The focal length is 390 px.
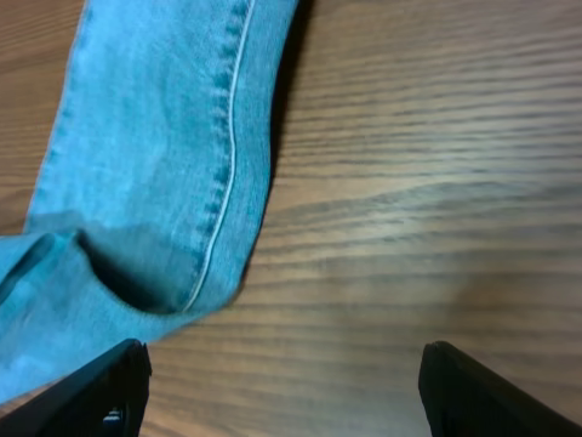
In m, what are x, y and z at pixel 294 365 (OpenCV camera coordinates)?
(0.001, 0.068, 0.182)

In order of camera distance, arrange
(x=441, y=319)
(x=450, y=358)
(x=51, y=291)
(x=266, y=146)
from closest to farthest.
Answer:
(x=450, y=358), (x=441, y=319), (x=266, y=146), (x=51, y=291)

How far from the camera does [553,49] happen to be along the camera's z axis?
14.8 cm

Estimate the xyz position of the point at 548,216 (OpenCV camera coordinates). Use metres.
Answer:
(0.096, -0.001, 0.147)

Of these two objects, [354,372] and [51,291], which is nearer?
[354,372]

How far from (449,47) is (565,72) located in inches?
1.69

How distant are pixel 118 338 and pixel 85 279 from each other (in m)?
0.03

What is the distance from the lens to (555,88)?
0.483ft

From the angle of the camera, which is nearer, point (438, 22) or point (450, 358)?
point (450, 358)

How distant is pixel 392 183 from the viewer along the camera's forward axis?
16.9cm

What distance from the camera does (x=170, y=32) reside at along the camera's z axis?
19.9 centimetres

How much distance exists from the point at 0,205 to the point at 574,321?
333 millimetres

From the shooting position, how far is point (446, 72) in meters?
0.16

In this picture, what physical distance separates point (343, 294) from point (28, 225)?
0.687 ft

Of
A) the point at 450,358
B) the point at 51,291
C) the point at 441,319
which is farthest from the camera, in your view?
the point at 51,291

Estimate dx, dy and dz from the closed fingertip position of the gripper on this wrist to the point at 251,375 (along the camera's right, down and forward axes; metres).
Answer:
(-0.017, 0.042, 0.095)

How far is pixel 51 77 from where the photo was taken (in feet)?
0.83

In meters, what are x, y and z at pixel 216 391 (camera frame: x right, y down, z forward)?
(-0.038, 0.087, 0.197)

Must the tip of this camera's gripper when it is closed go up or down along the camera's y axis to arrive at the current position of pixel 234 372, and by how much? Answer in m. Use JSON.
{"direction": "down", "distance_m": 0.041}

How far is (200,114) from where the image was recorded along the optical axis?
0.649 ft

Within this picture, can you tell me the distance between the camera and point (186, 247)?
204 millimetres

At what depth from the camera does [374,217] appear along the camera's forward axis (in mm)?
171

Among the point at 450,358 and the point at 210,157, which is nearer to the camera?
the point at 450,358

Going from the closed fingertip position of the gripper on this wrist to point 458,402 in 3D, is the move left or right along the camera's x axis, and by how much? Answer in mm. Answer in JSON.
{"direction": "right", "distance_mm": 34}

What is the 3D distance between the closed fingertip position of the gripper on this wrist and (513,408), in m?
0.05

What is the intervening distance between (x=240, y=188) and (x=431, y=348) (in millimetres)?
125

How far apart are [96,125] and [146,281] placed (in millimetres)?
98
